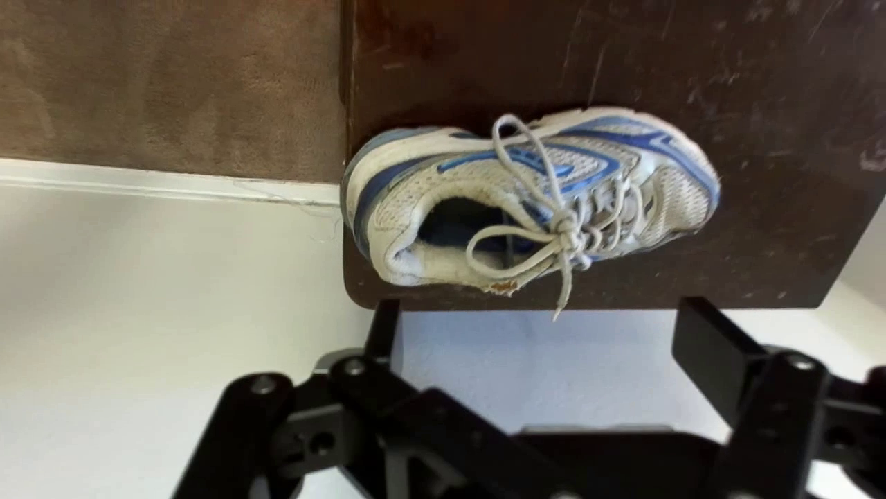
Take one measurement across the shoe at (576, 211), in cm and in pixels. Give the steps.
True span ≈ 25.9 cm
Opposite edges: (351, 230), (718, 200)
Span in pixels = √((718 - 351)² + (230 - 200)²) = 368 px
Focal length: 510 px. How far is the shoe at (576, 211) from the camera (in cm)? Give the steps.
Distance = focal length · true span / span in pixels = 510 · 25.9 / 368 = 35.9 cm
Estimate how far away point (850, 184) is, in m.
0.447
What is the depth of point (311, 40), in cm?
103.5
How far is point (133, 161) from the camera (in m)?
1.103
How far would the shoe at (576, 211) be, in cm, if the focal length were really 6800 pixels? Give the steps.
Distance = focal length · true span / span in pixels = 6800 · 25.9 / 368 = 478.6 cm
